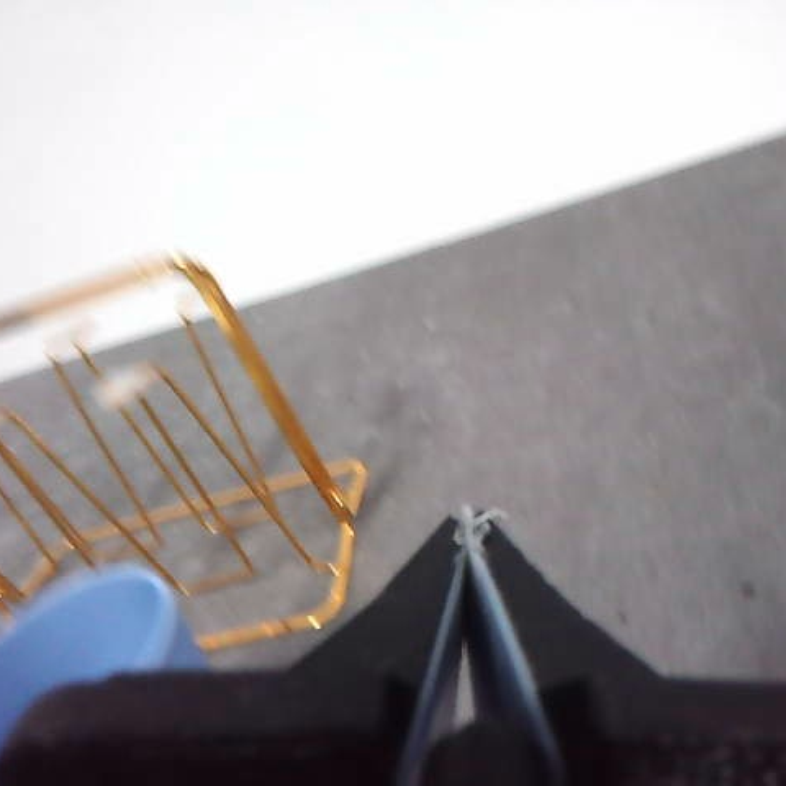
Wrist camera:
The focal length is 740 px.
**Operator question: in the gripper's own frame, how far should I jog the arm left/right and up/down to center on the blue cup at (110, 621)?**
left by 13.7 centimetres / down by 10.9 centimetres

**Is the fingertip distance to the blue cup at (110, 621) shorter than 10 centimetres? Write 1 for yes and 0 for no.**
0

